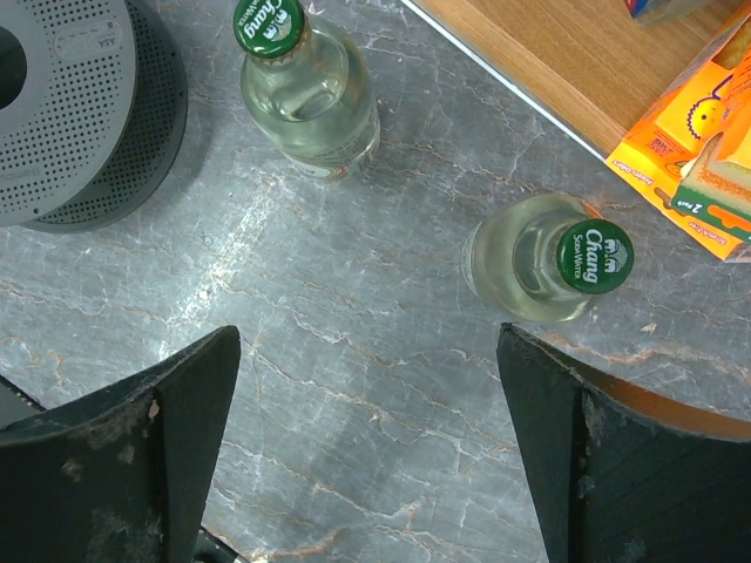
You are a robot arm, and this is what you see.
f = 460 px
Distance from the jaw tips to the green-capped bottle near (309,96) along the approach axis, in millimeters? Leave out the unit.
111
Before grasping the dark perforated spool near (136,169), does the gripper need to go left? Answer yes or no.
yes
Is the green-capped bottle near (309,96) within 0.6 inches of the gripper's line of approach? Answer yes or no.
no
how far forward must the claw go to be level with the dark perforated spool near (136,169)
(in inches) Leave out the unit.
8.0
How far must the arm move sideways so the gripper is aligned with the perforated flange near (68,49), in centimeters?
left: 18.3
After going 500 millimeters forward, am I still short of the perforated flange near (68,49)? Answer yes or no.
no
